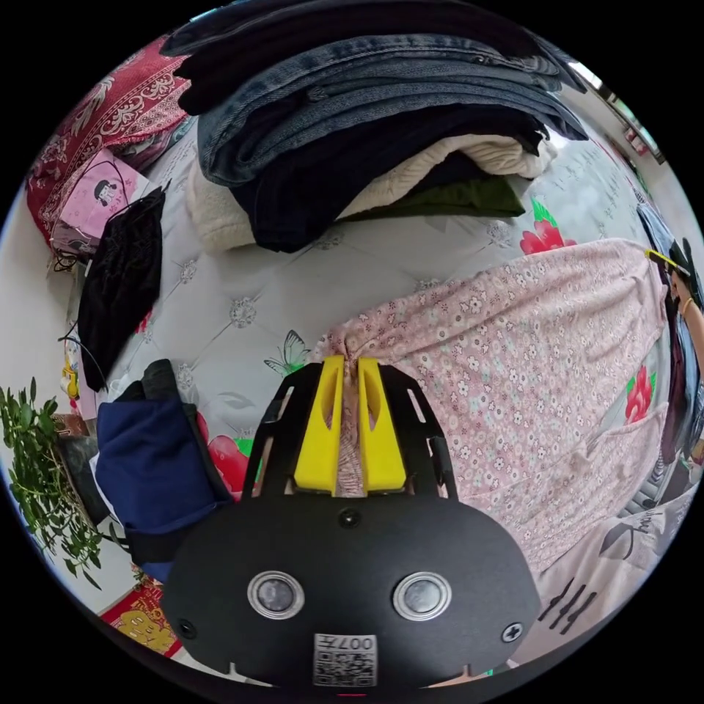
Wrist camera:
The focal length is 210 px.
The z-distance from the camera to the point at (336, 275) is 0.184 metres.
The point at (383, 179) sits 0.130 metres from the camera.
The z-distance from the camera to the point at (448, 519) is 0.044 metres.
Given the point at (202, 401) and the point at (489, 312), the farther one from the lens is the point at (202, 401).
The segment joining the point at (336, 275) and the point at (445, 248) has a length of 0.111 metres.
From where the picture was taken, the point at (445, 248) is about 0.176 metres away.
